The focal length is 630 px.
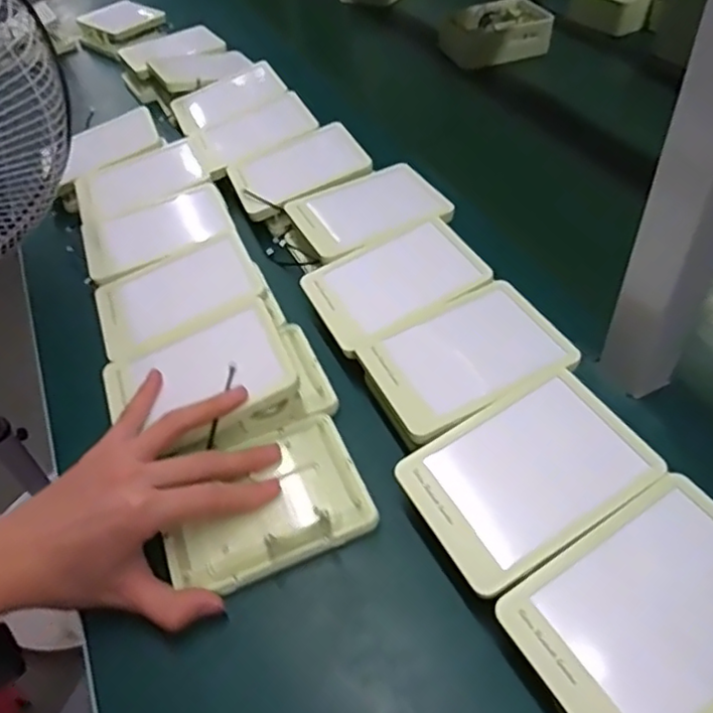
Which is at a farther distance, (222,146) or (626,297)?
(222,146)

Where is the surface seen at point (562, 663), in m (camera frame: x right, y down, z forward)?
(0.104, 0.155, 0.317)

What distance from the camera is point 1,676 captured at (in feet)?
1.247

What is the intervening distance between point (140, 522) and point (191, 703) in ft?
0.353

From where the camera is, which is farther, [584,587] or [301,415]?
[301,415]

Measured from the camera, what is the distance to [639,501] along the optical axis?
358mm

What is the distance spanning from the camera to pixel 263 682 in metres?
0.364

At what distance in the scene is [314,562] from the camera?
405 millimetres

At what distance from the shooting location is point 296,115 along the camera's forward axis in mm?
734

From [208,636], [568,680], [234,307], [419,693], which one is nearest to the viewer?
[568,680]

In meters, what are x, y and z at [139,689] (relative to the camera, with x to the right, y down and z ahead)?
(-0.126, 0.193, 0.363)

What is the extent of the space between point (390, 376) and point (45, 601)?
0.255 m

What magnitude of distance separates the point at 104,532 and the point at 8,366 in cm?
56.7

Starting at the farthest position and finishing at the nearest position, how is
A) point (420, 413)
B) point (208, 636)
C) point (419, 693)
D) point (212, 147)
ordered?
point (212, 147), point (420, 413), point (208, 636), point (419, 693)

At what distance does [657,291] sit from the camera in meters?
0.402

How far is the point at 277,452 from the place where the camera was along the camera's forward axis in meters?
0.437

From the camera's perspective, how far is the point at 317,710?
35.1cm

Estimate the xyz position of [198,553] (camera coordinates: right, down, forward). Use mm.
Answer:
(-98, 123, 391)

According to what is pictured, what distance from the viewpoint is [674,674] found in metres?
0.332

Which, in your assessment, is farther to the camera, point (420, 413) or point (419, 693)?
point (420, 413)

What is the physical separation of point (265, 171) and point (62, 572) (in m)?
0.437

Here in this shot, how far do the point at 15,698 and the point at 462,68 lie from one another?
113.6 centimetres

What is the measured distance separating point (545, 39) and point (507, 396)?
0.682 meters
